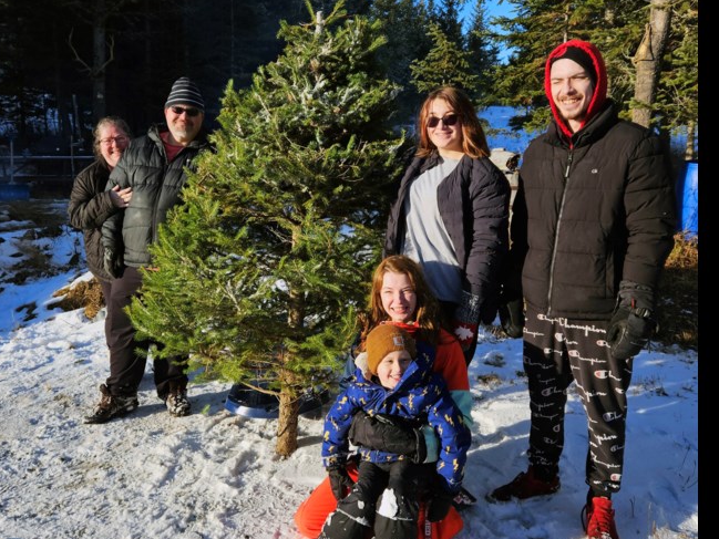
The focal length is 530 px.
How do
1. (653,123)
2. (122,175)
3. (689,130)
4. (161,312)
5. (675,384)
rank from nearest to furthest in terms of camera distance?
(161,312)
(122,175)
(675,384)
(653,123)
(689,130)

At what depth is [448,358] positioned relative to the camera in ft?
9.50

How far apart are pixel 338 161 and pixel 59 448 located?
9.74 feet

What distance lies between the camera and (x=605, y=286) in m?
2.78

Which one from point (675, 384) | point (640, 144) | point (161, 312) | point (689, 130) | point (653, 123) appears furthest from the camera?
point (689, 130)

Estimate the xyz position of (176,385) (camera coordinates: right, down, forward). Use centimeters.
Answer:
(-158, 100, 448)

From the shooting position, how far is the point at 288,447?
12.3ft

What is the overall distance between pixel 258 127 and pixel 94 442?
2.70 metres

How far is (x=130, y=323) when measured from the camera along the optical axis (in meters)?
4.31

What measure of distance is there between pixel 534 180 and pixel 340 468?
1889 mm

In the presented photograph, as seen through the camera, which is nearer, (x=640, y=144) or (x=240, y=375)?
(x=640, y=144)

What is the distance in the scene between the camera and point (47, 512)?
303 cm

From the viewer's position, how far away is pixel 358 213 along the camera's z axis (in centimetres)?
348

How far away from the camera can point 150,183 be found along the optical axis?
4076 millimetres

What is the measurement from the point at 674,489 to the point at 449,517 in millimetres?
1707

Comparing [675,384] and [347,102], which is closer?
[347,102]

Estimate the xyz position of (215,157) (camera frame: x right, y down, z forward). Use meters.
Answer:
(-0.90, -0.70, 3.30)

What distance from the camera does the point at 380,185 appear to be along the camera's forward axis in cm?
323

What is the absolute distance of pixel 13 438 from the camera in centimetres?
395

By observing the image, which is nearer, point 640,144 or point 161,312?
point 640,144

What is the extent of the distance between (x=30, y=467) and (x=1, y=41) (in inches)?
831

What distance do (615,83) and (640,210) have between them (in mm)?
11586

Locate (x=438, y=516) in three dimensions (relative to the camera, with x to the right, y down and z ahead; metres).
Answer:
(0.40, 1.25, 2.65)
